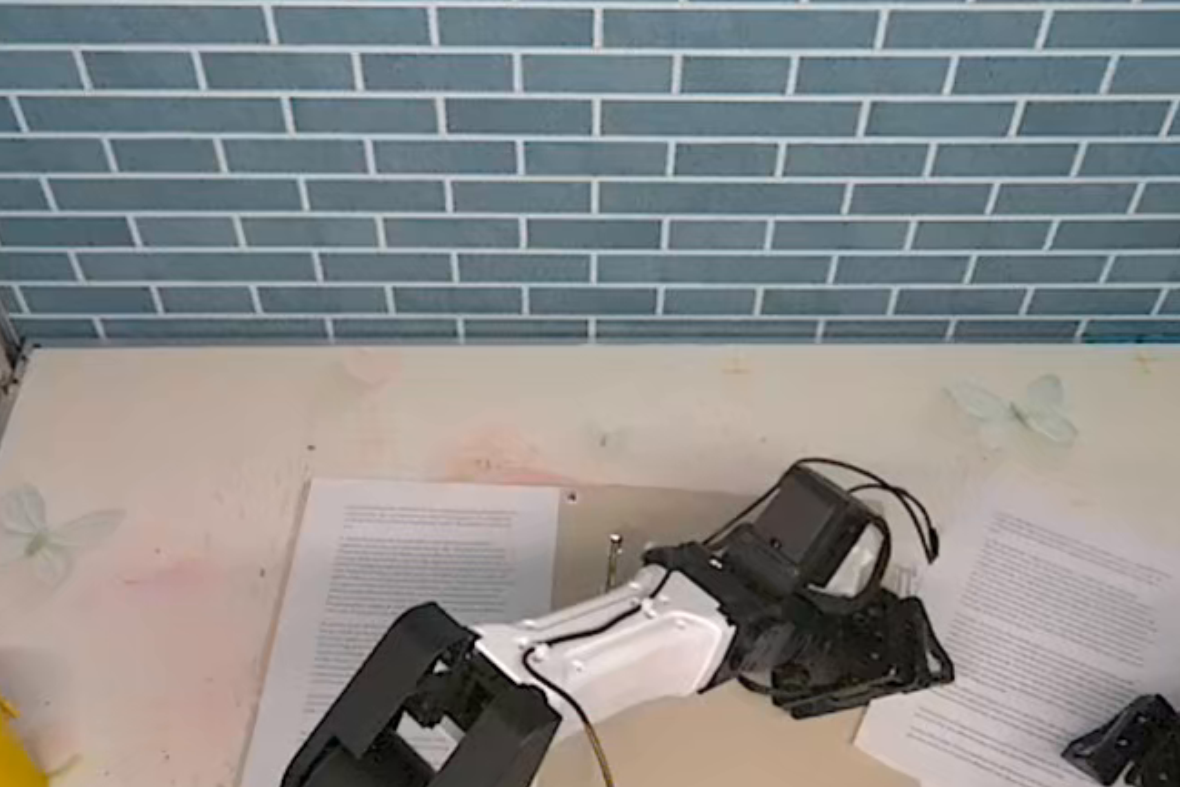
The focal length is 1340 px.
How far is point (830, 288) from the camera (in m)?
1.24
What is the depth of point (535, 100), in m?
1.08
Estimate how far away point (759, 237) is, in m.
1.20
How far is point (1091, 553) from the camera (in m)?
1.10
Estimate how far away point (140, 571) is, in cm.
108.5
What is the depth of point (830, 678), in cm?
90.1
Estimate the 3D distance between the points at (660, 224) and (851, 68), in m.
0.21
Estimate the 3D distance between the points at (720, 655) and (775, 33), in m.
0.52
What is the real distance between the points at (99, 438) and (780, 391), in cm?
60.8
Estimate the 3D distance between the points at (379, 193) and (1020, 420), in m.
0.60
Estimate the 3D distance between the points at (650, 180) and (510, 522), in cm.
31.4
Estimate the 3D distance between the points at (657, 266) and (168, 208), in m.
0.43
